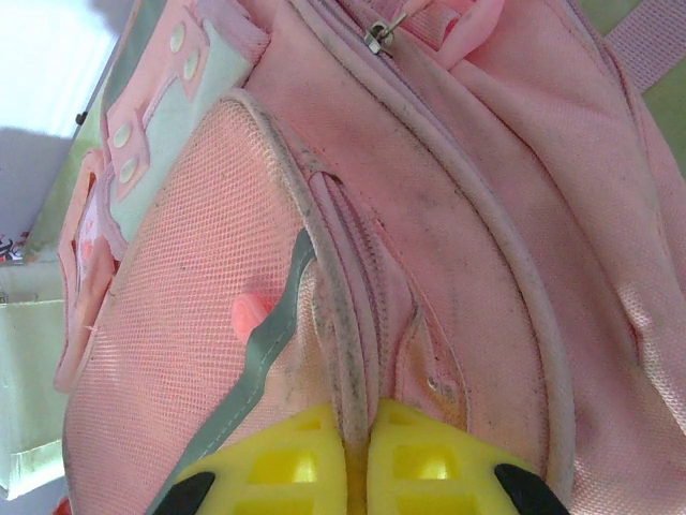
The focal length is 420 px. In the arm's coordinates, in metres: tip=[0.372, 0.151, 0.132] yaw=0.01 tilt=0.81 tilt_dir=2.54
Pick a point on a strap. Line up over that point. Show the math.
Strap: pixel (649, 40)
Where the gripper would land: (489, 356)
Gap right in the image ≈ 0.045 m
Gap up in the image ≈ 0.113 m
Image right, in the arm's axes = (cos(yaw), sin(yaw)) = (cos(0.01), sin(0.01)) = (1.000, 0.010)
Image up, in the arm's axes = (-sin(yaw), cos(yaw)) = (-0.010, 1.000)
Move = gap right × image right + gap up × image up = 0.045 × (1.000, 0.010) + 0.113 × (-0.010, 1.000) = (0.044, 0.113) m
Goal = tip + move = (0.372, 0.151) + (0.044, 0.113) = (0.416, 0.264) m
Distance to move = √(0.044² + 0.113²) = 0.121 m
Lined up to begin with (within 0.02 m)? 0.121 ≥ 0.02, so no
